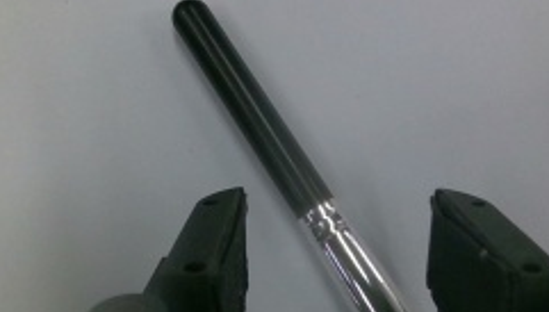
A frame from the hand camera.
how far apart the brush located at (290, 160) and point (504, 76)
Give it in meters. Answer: 0.070
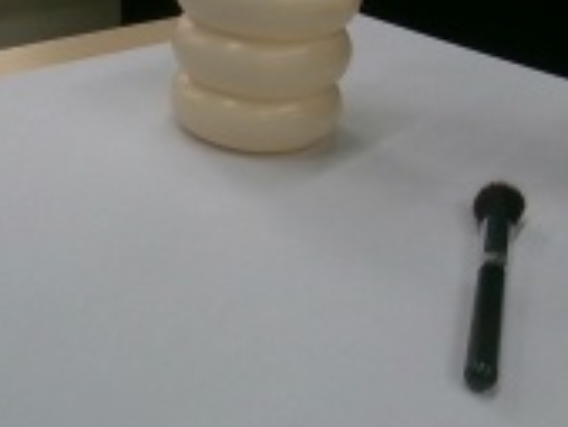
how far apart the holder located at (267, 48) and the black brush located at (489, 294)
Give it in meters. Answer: 0.170
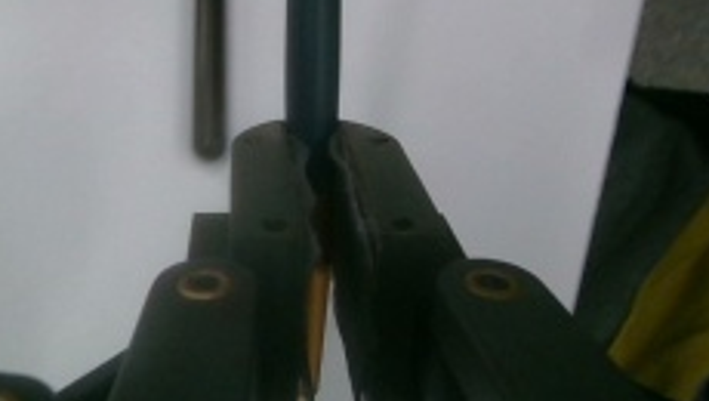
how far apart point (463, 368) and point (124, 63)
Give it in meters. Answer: 0.194
